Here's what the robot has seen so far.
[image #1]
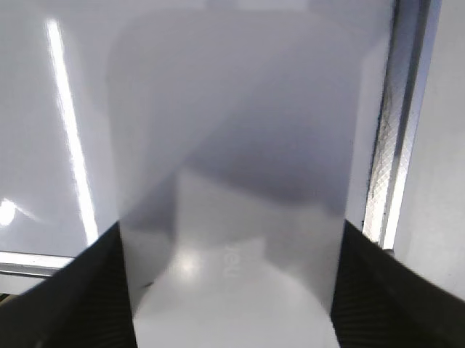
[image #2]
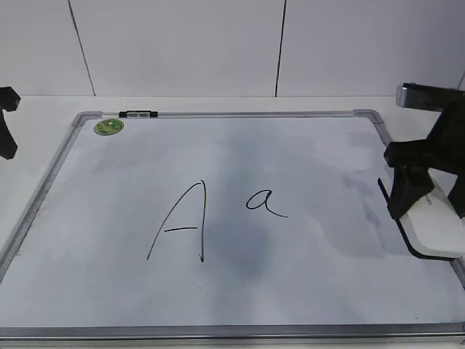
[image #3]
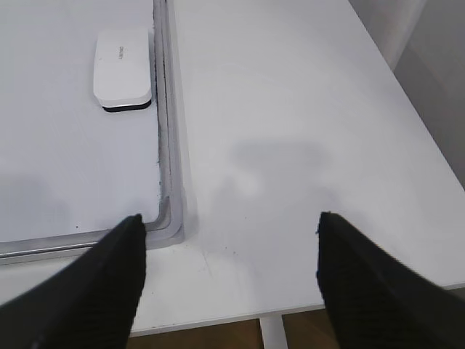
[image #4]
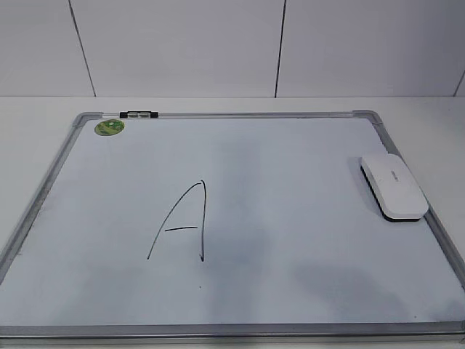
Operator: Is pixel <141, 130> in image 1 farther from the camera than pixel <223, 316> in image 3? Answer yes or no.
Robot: No.
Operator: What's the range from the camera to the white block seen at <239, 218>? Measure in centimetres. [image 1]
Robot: 9.6
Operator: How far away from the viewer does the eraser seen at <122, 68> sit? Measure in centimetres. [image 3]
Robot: 40.2
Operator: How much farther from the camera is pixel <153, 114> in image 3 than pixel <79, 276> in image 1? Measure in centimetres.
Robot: 32.4
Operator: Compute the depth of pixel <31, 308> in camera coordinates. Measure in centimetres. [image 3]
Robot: 7.0
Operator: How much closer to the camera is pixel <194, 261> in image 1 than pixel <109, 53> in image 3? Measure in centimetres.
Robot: 31.4
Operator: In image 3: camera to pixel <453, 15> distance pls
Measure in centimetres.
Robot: 57.9
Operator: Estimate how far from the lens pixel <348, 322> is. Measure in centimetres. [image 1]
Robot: 9.5
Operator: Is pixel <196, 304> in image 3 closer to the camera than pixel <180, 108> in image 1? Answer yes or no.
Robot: No.
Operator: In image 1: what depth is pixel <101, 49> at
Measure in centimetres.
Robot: 19.1
